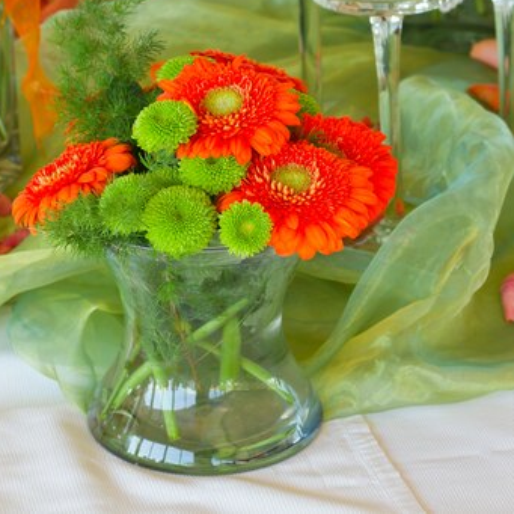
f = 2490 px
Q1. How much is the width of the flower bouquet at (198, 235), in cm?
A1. I'd put it at 21.7 cm.

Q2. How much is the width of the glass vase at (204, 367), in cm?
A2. I'd put it at 12.5 cm.

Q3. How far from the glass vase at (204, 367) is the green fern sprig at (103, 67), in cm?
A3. That's roughly 20.2 cm.

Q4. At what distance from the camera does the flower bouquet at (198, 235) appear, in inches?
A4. That's 54.4 in.

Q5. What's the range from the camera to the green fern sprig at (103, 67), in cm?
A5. Estimated at 152.4 cm.

